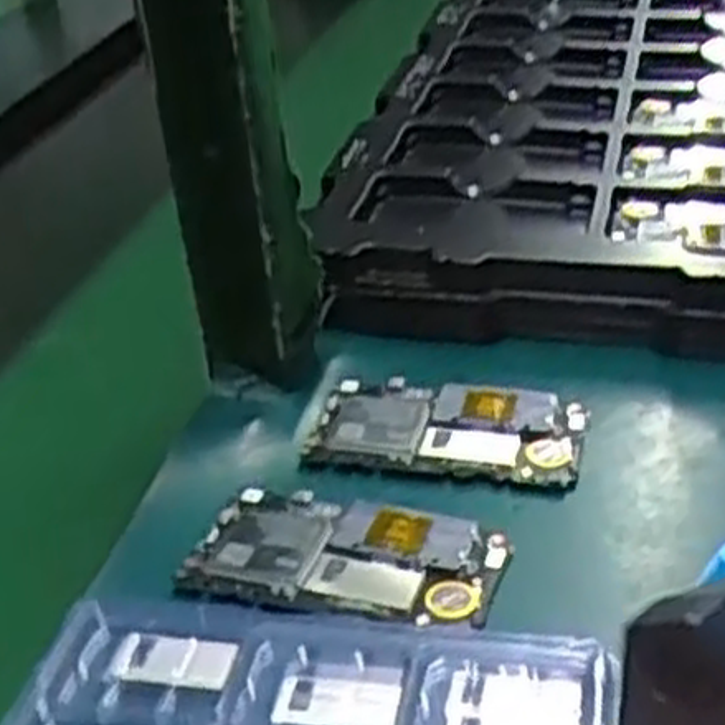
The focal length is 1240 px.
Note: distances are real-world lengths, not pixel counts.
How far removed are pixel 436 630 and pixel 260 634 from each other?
0.065m

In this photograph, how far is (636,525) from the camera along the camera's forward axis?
541mm

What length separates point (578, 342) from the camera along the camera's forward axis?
626 mm

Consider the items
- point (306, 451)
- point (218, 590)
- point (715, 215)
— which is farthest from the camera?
point (715, 215)

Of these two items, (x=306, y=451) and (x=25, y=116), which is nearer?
(x=306, y=451)

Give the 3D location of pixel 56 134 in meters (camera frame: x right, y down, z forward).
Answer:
(-0.232, -0.173, 0.975)

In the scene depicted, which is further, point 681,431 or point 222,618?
point 681,431

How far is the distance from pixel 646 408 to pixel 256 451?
190 millimetres

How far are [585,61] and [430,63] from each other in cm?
11.6

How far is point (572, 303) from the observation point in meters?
0.616

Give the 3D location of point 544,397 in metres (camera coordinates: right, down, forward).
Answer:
(0.087, 0.017, 0.590)

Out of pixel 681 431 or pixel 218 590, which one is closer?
pixel 218 590

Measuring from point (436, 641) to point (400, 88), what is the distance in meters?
0.509

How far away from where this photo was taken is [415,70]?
2.921 ft

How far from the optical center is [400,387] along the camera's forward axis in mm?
602

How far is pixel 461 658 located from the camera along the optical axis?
17.36 inches

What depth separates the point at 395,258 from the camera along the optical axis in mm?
644

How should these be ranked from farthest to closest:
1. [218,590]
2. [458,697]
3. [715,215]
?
[715,215]
[218,590]
[458,697]

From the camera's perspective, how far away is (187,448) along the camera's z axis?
0.570 m

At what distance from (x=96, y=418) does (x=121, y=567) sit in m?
0.169

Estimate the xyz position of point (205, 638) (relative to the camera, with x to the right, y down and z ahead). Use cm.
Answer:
(-5.8, 10.3, 46.1)

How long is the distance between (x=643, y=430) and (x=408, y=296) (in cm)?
14.2

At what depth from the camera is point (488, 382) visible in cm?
60.6
